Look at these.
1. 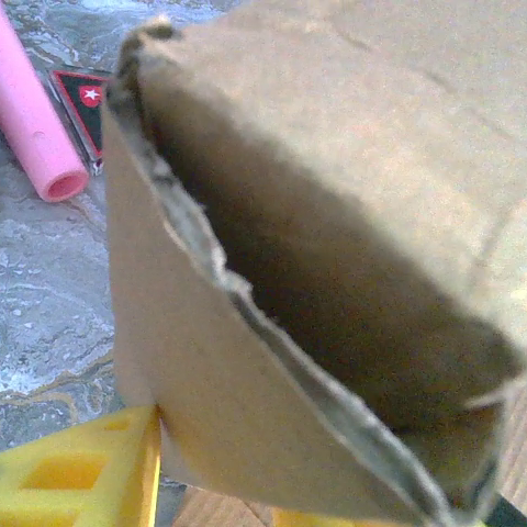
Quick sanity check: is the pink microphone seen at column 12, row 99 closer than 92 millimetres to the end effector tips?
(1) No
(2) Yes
1
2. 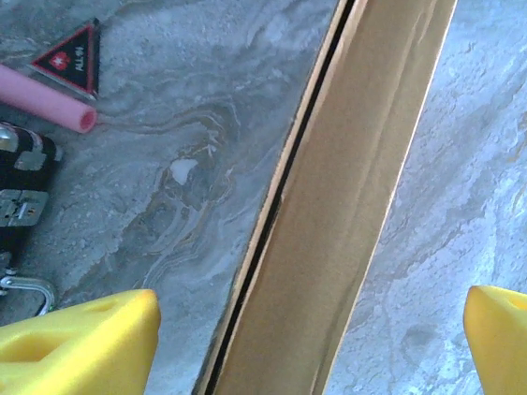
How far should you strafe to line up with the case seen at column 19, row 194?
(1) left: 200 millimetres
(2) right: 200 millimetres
1
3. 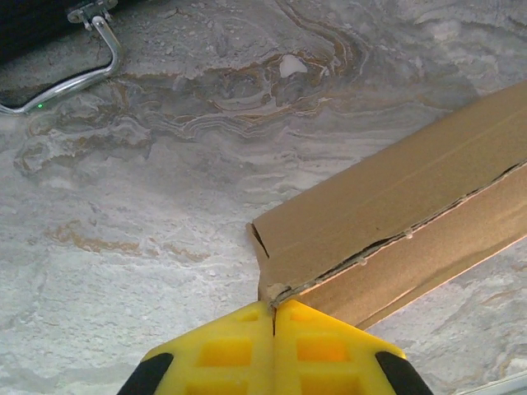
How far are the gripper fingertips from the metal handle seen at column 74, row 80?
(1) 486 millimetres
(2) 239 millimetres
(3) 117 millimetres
2
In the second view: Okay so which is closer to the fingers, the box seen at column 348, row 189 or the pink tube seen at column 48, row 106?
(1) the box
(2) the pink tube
1
